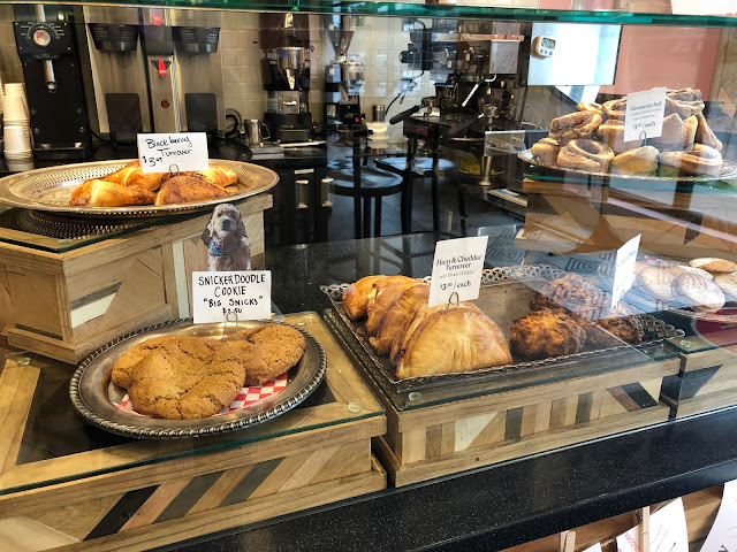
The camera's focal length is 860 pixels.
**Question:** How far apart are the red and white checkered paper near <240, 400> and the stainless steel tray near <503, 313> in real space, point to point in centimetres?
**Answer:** approx. 39.1 centimeters

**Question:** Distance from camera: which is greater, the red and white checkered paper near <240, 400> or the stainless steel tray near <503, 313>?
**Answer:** the stainless steel tray

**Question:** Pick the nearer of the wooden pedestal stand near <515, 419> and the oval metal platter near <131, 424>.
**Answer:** the oval metal platter

